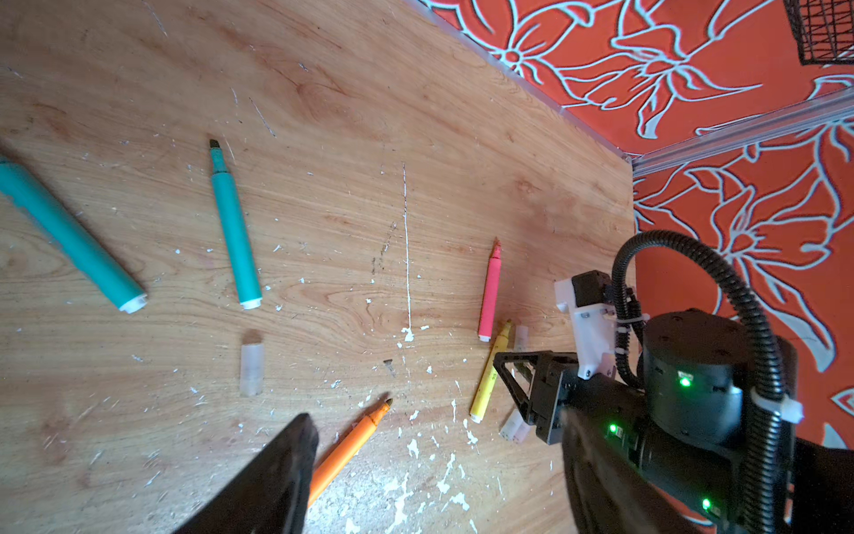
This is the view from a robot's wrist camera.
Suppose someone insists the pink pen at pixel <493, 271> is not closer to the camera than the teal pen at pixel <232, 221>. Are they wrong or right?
right

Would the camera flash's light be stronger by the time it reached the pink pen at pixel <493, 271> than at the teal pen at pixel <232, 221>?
no

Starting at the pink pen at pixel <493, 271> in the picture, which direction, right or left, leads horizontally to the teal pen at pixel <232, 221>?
left

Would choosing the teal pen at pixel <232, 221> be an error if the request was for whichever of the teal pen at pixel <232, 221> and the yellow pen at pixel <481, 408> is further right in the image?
yes

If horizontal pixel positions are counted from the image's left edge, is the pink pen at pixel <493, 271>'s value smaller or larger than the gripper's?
larger

